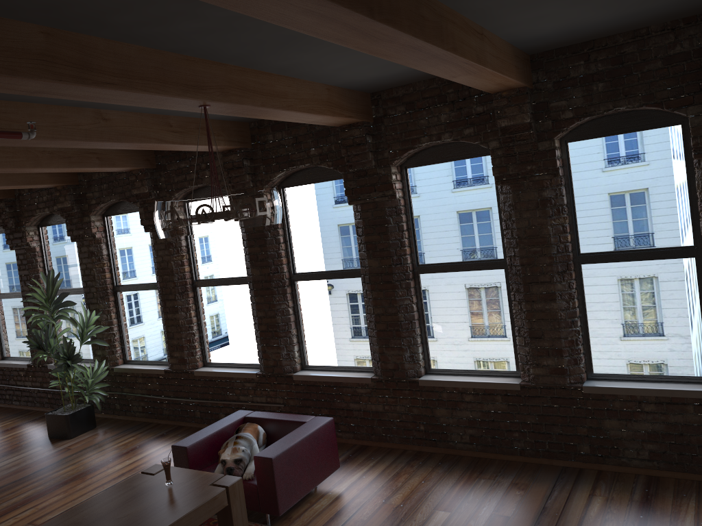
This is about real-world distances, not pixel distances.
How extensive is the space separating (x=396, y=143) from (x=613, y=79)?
6.10 feet

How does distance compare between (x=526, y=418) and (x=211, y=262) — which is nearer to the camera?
(x=526, y=418)

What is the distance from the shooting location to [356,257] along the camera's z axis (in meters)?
6.14

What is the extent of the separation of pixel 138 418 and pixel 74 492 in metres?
2.00

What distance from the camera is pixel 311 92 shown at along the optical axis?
4.77 m

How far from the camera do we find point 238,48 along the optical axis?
12.0 feet

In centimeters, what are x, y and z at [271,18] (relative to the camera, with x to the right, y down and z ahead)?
(-31, -85, 237)

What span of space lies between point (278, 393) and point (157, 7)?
15.3 ft

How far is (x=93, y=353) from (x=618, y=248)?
667 centimetres

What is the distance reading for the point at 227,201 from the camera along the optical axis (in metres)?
3.56

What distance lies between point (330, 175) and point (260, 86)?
2.01 m

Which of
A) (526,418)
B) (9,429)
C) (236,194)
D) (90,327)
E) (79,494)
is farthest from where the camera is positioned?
(9,429)

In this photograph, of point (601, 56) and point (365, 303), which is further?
point (365, 303)

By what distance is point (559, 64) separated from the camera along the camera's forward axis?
15.5 ft

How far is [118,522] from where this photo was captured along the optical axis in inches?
152

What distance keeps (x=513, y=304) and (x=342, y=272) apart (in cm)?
178

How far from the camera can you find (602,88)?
4.60 m

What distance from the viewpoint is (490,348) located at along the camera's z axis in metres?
5.48

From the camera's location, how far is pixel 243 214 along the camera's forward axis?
11.8 feet

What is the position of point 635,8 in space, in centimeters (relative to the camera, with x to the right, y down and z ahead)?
(182, -145, 389)

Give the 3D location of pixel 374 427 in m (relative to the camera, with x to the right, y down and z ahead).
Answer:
(0.23, 1.90, 6.00)

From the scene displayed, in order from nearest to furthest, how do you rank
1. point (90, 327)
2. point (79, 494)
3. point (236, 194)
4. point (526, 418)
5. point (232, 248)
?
point (236, 194), point (526, 418), point (79, 494), point (232, 248), point (90, 327)
